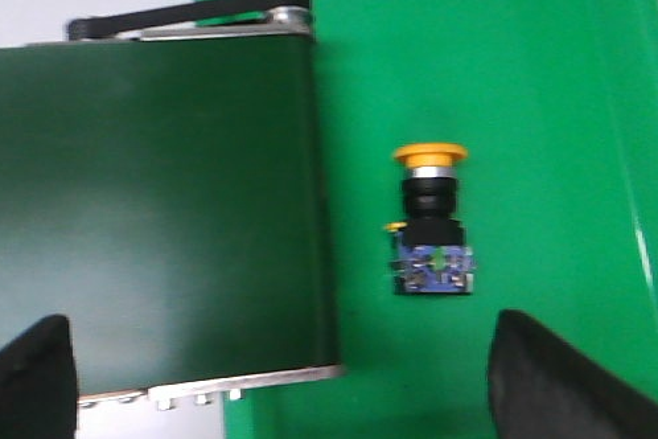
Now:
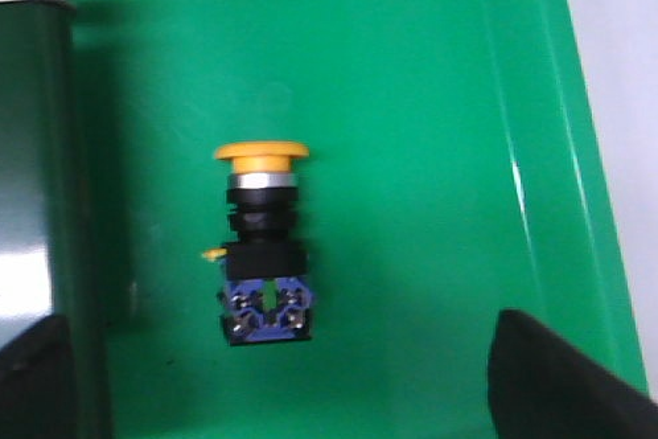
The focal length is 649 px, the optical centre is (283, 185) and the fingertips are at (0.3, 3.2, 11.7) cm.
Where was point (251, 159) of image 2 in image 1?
[425, 156]
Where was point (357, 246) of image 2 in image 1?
[501, 231]
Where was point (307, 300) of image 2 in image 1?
[466, 265]
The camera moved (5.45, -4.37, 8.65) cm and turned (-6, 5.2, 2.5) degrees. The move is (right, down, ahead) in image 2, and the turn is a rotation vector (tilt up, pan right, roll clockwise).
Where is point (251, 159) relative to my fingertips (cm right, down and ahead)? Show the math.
Same point in image 1: (425, 156)
Lens distortion: small
With the camera's turn undone = (425, 156) rotated by (6, -5.2, -2.5) degrees = (363, 83)
Parallax in x = 363 - 251 = 112 px
Pixels from centre = 363 - 283 = 80 px
Depth = (focal length * move right - pixels from centre * move ahead) / parallax = (649 * 5.45 - 80 * 8.65) / 112 = (3537.05 - 692) / 112 = 2845.05 / 112 = 25.4 cm
Right of the camera = (x - centre x) * depth / focal length = (251 - 283) * 25.4 / 649 = -1.3 cm
Down from the camera = (y - centre y) * depth / focal length = (159 - 185) * 25.4 / 649 = -1.0 cm
From the fingertips = (right, down, depth) - fingertips = (-1.3, -1.0, 25.4) - (0.3, 3.2, 11.7) = (-1.6, -4.2, 13.7) cm
Would closing now pinch that exact spot? no
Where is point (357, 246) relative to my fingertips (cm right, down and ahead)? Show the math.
Same point in image 1: (501, 231)
Lens distortion: small
With the camera's turn undone = (501, 231) rotated by (6, -5.2, -2.5) degrees = (437, 155)
Parallax in y = 155 - 246 = -91 px
Pixels from centre = 155 - 185 = -30 px
Depth = (focal length * move down - pixels from centre * move ahead) / parallax = (649 * (-4.37) - (-30) * 8.65) / (-91) = (-2836.13 - (-259.5)) / (-91) = -2576.63 / (-91) = 28.3 cm
Right of the camera = (x - centre x) * depth / focal length = (357 - 283) * 28.3 / 649 = 3.2 cm
Down from the camera = (y - centre y) * depth / focal length = (246 - 185) * 28.3 / 649 = 2.7 cm
From the fingertips = (right, down, depth) - fingertips = (3.2, 2.7, 28.3) - (0.3, 3.2, 11.7) = (2.9, -0.5, 16.6) cm
Would closing now pinch that exact spot? no
